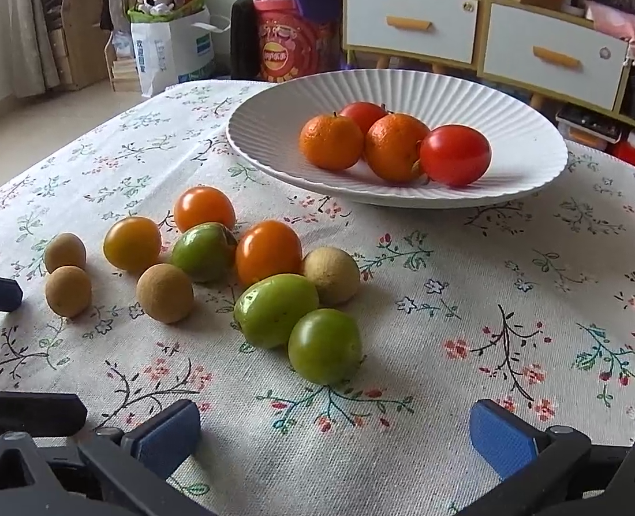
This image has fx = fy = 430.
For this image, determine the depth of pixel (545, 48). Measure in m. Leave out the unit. 0.86
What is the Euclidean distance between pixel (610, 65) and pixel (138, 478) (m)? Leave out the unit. 1.16
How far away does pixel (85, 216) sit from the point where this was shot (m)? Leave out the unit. 0.26
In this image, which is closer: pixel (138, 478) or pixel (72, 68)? pixel (138, 478)
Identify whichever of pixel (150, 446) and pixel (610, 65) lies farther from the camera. pixel (610, 65)
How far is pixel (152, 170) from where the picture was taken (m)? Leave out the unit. 0.30
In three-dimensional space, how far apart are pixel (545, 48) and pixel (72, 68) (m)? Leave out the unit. 2.00
